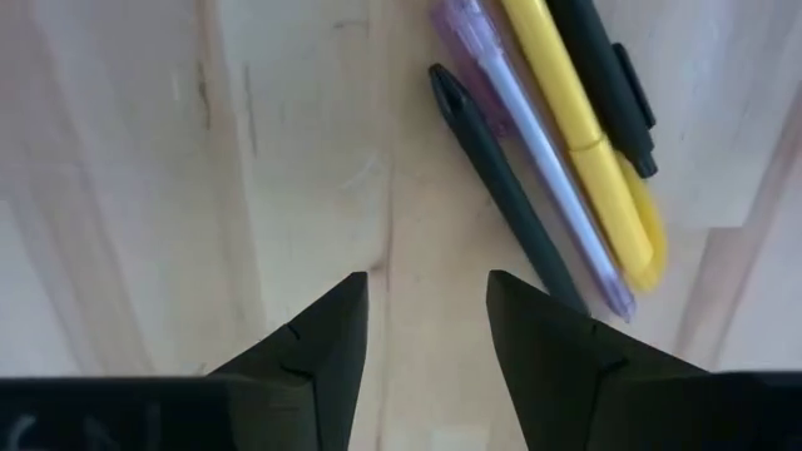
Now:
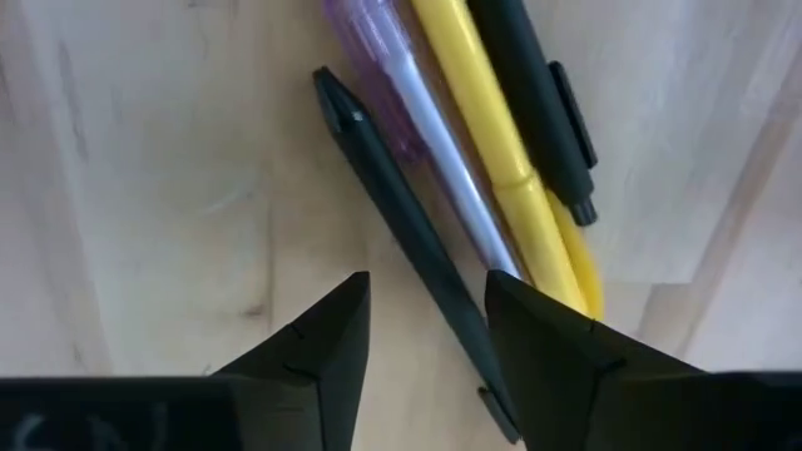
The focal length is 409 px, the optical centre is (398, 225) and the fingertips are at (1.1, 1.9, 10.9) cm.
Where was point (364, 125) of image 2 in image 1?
[469, 108]
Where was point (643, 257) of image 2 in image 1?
[700, 204]
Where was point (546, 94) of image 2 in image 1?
[612, 70]
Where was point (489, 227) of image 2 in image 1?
[565, 185]
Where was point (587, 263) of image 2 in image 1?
[650, 210]
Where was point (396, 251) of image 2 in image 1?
[492, 208]
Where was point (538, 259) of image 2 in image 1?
[609, 207]
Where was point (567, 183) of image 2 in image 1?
[630, 142]
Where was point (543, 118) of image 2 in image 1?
[609, 90]
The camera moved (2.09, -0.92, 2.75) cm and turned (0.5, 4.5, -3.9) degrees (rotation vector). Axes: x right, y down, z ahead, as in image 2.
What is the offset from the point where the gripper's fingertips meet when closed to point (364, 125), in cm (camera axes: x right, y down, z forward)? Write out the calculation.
Same point in image 1: (469, 108)
Lens distortion: small
Corrected for the turn = (469, 108) rotated by (-0.5, -4.5, 3.9) degrees = (444, 117)
Disparity in x = 444 - 364 = 80 px
Pixels from centre = 444 - 398 = 46 px
Depth = (focal length × move right - pixels from centre × move ahead) / disparity = (409 × 2.09 - 46 × 2.75) / 80 = (854.81 - 126.5) / 80 = 728.31 / 80 = 9.1 cm
Right of the camera = (x - centre x) × depth / focal length = (364 - 398) × 9.1 / 409 = -0.8 cm
Down from the camera = (y - centre y) × depth / focal length = (125 - 225) × 9.1 / 409 = -2.2 cm
From the fingertips = (right, down, depth) - fingertips = (-0.8, -2.2, 9.1) - (1.1, 1.9, 10.9) = (-1.9, -4.1, -1.8) cm
If I closed now, would that point be between the fingertips? no
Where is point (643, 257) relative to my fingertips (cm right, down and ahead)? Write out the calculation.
Same point in image 1: (700, 204)
Lens distortion: small
Corrected for the turn = (700, 204) rotated by (-0.5, -4.5, 3.9) degrees = (654, 227)
Disparity in y = 227 - 257 = -30 px
Pixels from centre = 227 - 225 = 2 px
Depth = (focal length × move down - pixels from centre × move ahead) / disparity = (409 × (-0.92) - 2 × 2.75) / (-30) = (-376.28 - 5.5) / (-30) = -381.78 / (-30) = 12.7 cm
Right of the camera = (x - centre x) × depth / focal length = (643 - 398) × 12.7 / 409 = 7.6 cm
Down from the camera = (y - centre y) × depth / focal length = (257 - 225) × 12.7 / 409 = 1.0 cm
From the fingertips = (right, down, depth) - fingertips = (7.6, 1.0, 12.7) - (1.1, 1.9, 10.9) = (6.5, -0.9, 1.8) cm
If I closed now, would that point be between the fingertips? no
